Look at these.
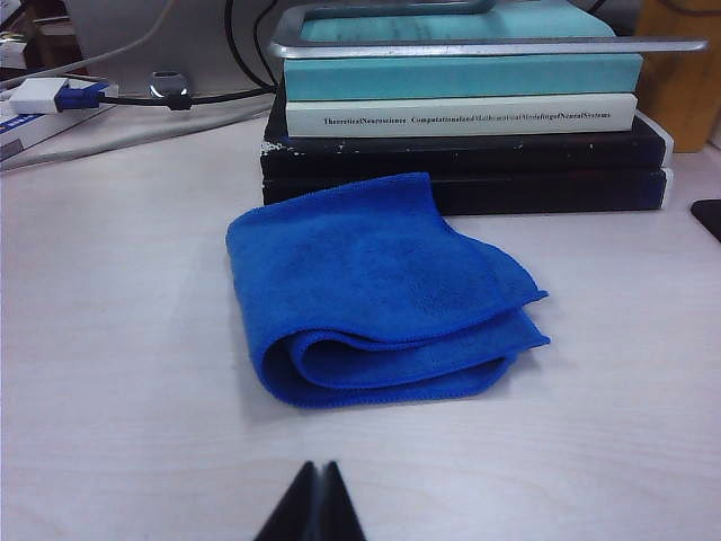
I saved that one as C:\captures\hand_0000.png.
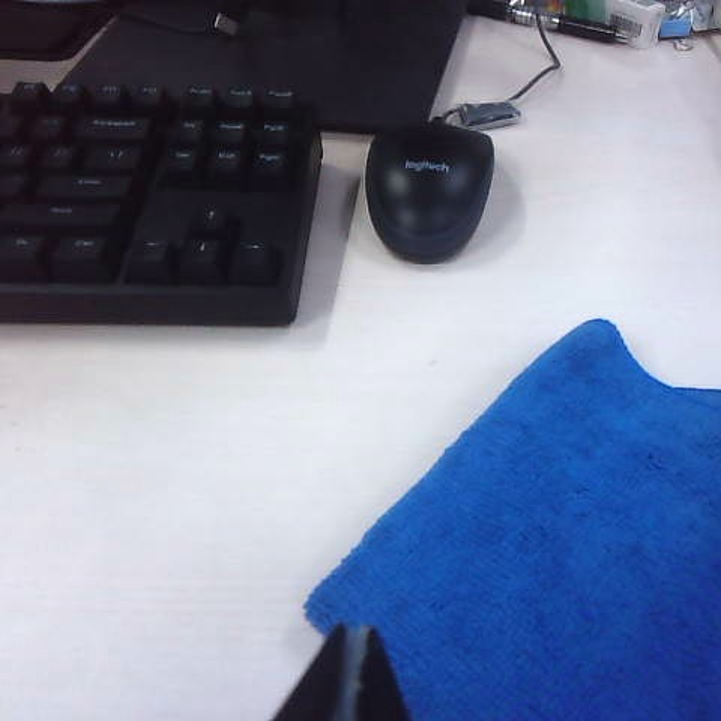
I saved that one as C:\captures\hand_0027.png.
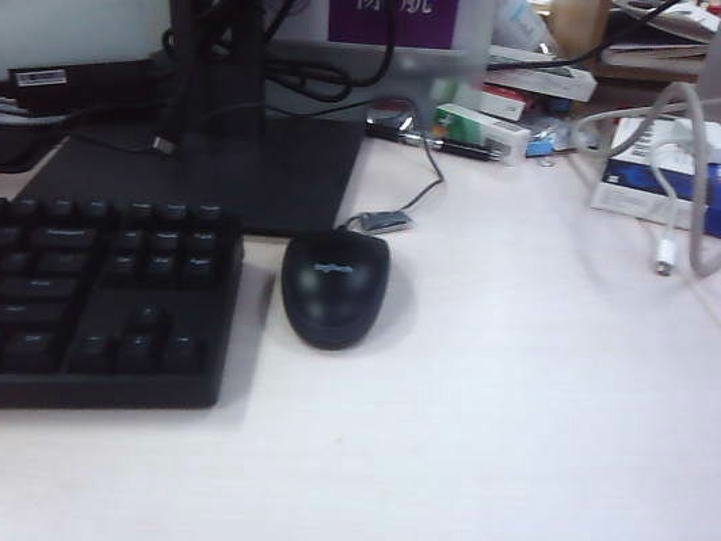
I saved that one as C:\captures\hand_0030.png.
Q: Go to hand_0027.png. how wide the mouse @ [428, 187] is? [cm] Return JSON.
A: {"estimate_cm": 5.9}
